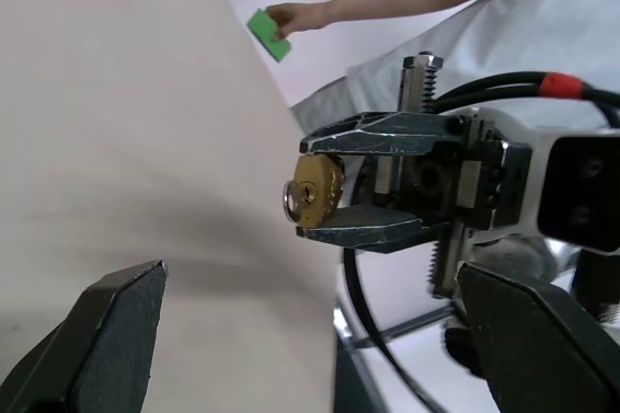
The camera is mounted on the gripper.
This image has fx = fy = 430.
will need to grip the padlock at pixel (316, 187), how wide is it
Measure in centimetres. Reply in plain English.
The real-world width of the padlock at pixel (316, 187) is close to 1.7 centimetres.
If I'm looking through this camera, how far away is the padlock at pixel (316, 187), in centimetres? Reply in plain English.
From where the picture was taken, the padlock at pixel (316, 187) is about 13.7 centimetres away.
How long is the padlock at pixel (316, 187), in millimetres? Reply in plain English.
In the real world, the longest dimension of the padlock at pixel (316, 187) is about 25 millimetres.
